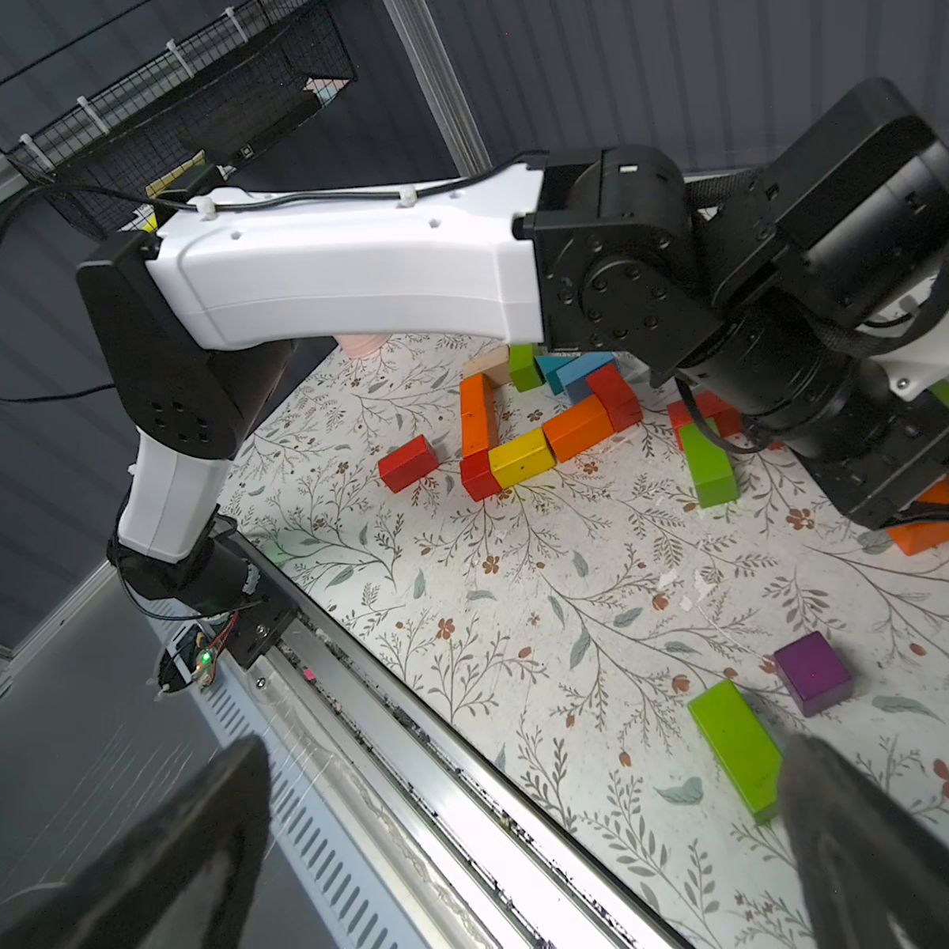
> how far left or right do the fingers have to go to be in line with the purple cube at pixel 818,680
right by 15.6 cm
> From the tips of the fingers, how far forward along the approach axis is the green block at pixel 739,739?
13.7 cm
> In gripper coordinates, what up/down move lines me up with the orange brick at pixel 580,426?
down by 10.1 cm
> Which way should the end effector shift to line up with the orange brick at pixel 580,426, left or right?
right
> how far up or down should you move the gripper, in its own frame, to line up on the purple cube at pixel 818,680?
down by 14.3 cm
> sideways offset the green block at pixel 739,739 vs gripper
right by 11.1 cm
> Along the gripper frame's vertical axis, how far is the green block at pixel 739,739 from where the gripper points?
down by 16.8 cm
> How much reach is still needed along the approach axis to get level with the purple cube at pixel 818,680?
15.3 cm
